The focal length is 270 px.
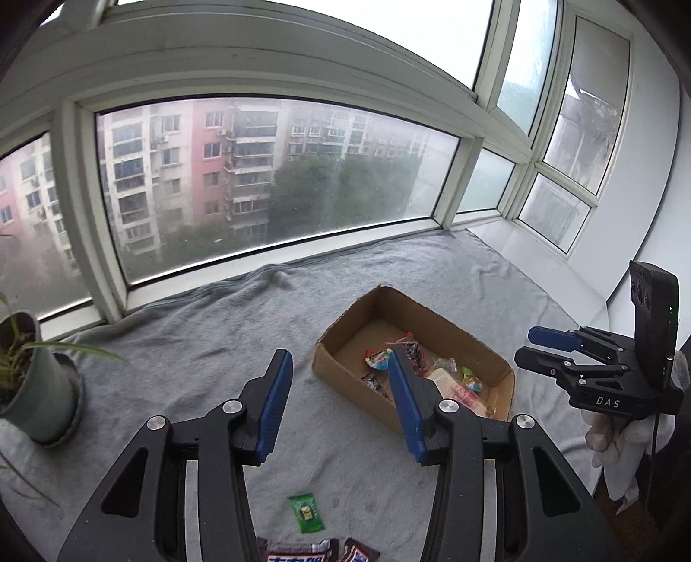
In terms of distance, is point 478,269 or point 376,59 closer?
point 376,59

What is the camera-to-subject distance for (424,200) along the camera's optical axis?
2.414ft

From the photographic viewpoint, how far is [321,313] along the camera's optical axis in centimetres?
42.9

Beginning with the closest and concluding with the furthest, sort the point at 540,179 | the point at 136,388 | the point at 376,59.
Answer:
the point at 136,388
the point at 376,59
the point at 540,179

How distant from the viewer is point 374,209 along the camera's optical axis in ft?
2.041

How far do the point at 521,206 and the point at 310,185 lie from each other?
1.258 metres

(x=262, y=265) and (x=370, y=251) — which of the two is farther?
(x=370, y=251)

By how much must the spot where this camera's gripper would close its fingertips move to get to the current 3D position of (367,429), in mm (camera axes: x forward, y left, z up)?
(163, -33, -138)

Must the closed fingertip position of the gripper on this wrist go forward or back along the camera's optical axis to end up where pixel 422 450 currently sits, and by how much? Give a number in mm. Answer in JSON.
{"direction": "back", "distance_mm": 68}

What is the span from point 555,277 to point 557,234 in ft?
1.479

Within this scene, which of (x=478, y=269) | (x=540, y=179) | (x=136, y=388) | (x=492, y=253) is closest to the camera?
(x=136, y=388)

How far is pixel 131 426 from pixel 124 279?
0.232 meters

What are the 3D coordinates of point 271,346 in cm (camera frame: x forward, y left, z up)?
(35.8, 9.6, -8.2)

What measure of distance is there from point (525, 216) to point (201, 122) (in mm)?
1515

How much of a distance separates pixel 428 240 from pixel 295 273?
0.426 meters

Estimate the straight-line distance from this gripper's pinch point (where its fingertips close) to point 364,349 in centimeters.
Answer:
26.2

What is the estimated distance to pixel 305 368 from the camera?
0.343 m

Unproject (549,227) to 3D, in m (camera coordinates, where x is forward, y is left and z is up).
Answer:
(1.070, -1.119, 0.325)

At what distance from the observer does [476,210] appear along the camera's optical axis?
103.8cm

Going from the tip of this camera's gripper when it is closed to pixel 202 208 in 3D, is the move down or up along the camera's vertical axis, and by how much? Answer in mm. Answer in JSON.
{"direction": "up", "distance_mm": 159}

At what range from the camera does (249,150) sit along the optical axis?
0.353 metres

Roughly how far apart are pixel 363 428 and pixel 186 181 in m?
0.414

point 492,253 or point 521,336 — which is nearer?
point 521,336

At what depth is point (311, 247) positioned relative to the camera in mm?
539

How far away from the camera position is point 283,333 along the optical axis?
38.1 cm

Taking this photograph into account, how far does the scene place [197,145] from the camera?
0.967 ft

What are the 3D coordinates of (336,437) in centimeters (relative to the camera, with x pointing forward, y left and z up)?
(27.9, 0.5, -17.5)
